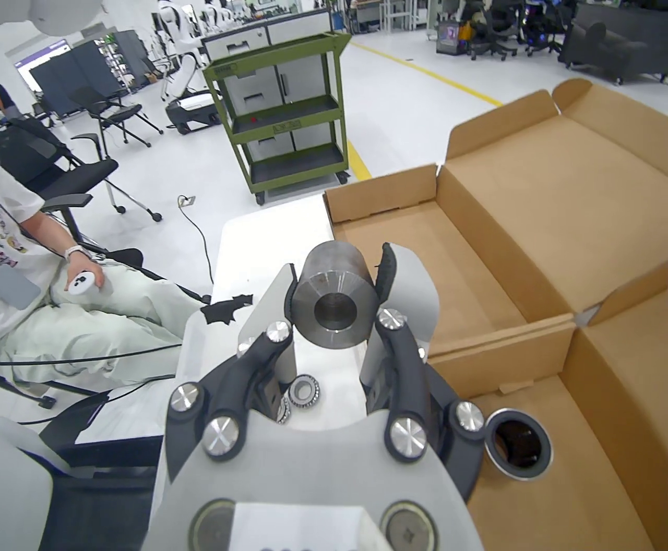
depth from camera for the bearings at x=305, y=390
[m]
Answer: Roughly 0.300 m from the viewpoint.
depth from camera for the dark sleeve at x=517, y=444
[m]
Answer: Roughly 0.188 m from the viewpoint.
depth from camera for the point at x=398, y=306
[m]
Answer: Roughly 0.094 m from the viewpoint.
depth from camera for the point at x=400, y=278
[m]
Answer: Roughly 0.097 m from the viewpoint.
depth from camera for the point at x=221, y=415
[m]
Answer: Roughly 0.061 m from the viewpoint.
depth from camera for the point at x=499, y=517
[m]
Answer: Roughly 0.191 m from the viewpoint.
